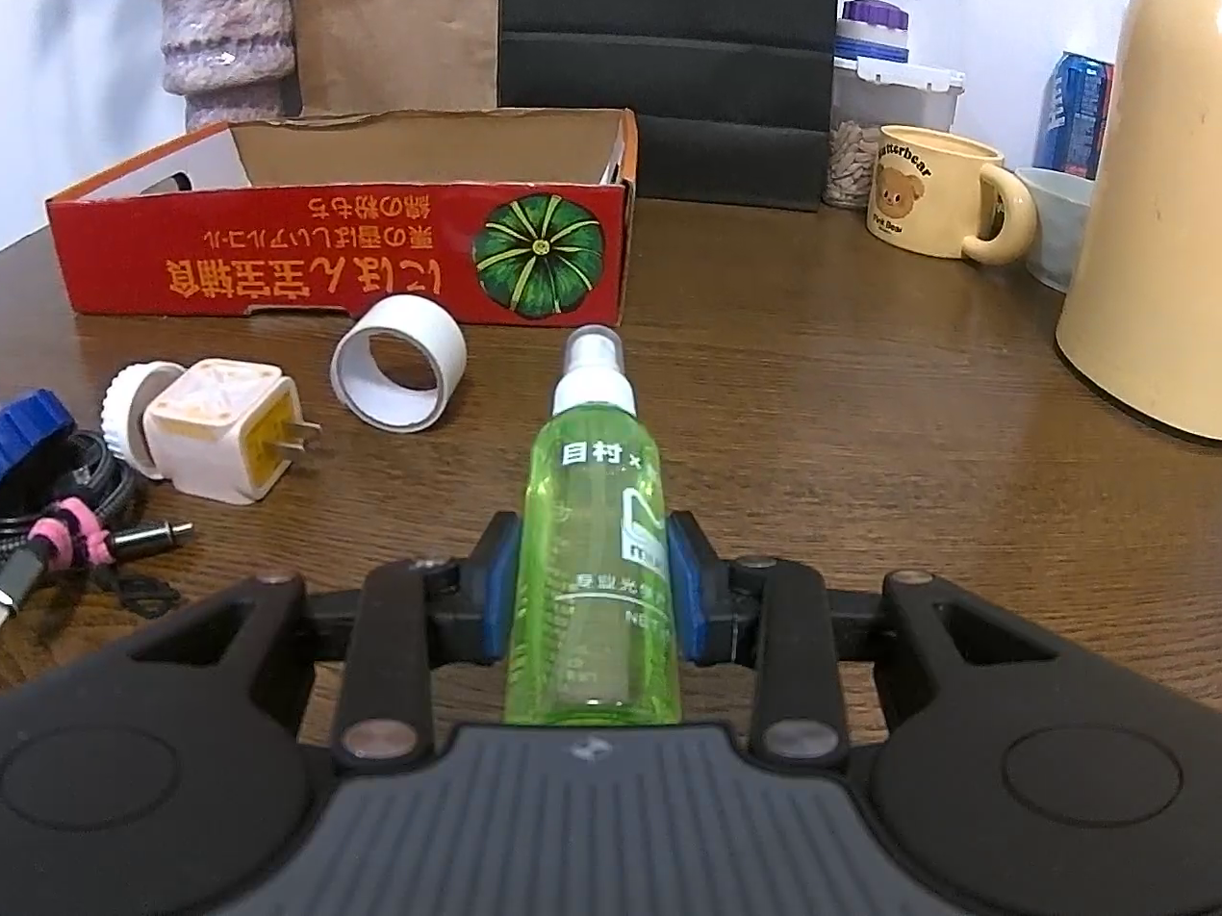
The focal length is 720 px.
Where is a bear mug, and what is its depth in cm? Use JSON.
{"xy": [938, 195], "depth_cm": 43.9}
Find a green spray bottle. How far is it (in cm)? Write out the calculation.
Pixel: (592, 531)
Edge pixels: (522, 526), (667, 526)
Span in pixels = 667 − 522 = 145 px
Physical span ≈ 2.7 cm
Distance from the camera = focal length × physical span / span in pixels = 720 × 2.7 / 145 = 13.4 cm
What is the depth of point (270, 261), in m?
0.324
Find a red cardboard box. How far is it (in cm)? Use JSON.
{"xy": [342, 252], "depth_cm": 32.1}
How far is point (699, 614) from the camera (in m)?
0.097
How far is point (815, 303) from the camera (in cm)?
37.5
